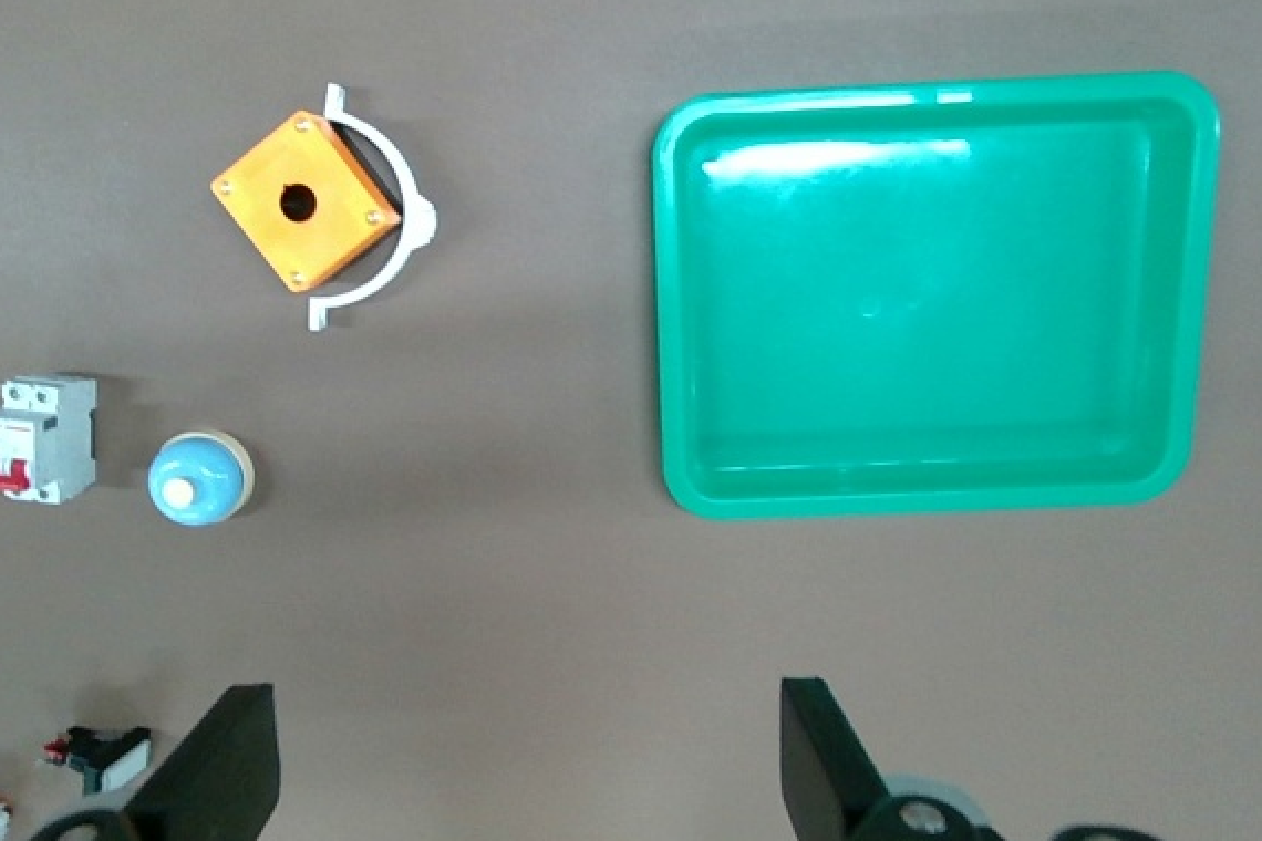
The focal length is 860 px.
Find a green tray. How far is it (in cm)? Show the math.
Position in the image: (931, 291)
Edges: (657, 309), (1206, 284)
Size in the image = sqrt((1206 - 657)**2 + (309 - 284)**2) = 550 px
Actual size ~ 33.5 cm
Distance = focal length * actual size / size in the image = 860 * 33.5 / 550 = 52.4 cm
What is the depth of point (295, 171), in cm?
47.9
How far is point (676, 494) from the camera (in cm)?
54.6
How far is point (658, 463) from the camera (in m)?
0.57
